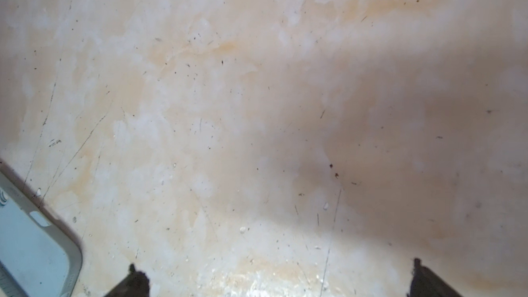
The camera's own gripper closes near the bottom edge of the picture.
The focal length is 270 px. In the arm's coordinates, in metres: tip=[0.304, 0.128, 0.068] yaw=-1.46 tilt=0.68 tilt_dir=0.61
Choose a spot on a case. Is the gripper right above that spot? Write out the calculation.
Case: at (24, 249)
Spot straight below the gripper: (312, 250)
Gap right in the image ~ -0.258 m
Gap up in the image ~ -0.023 m
Image right, in the arm's axes = (cos(yaw), sin(yaw)) = (cos(-1.46), sin(-1.46)) = (0.111, -0.994)
Image up, in the arm's axes = (-sin(yaw), cos(yaw)) = (0.994, 0.111)
Move = gap right * image right + gap up * image up = -0.258 * (0.111, -0.994) + (-0.023) * (0.994, 0.111) = (-0.052, 0.254) m
New position = tip + move = (0.304, 0.128) + (-0.052, 0.254) = (0.252, 0.382) m
Length of the move = sqrt((-0.052)**2 + 0.254**2) = 0.259 m
Lined up (within 0.02 m)? 0.259 >= 0.02, so no
